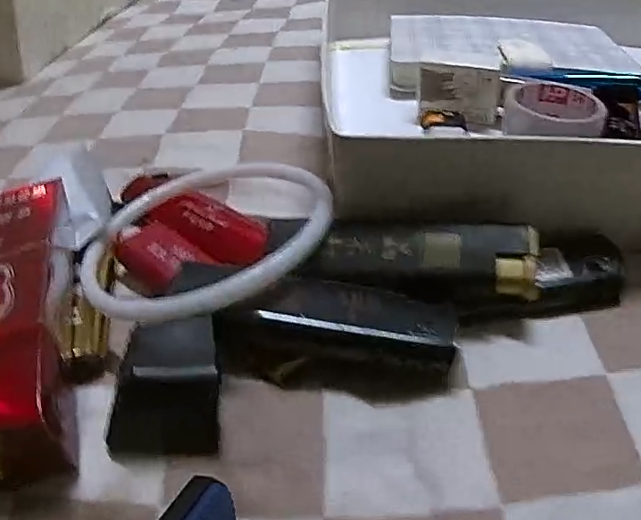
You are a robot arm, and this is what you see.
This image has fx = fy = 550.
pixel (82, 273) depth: 15.8 cm
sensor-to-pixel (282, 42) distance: 37.9 cm
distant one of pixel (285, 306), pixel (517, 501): pixel (285, 306)
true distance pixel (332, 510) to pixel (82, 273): 10.2 cm
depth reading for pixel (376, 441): 12.7 cm
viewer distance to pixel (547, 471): 11.4 cm
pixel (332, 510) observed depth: 11.2 cm
